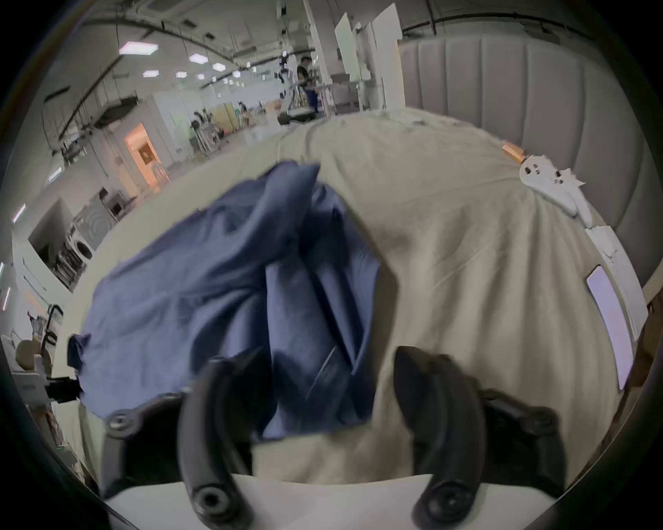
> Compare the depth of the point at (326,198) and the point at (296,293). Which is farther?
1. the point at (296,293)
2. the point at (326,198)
2
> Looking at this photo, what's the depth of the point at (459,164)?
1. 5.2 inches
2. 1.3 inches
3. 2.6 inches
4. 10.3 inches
4
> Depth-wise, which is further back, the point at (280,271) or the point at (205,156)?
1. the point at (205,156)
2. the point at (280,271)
1
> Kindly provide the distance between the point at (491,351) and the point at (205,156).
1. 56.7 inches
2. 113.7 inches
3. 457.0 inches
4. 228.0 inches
4
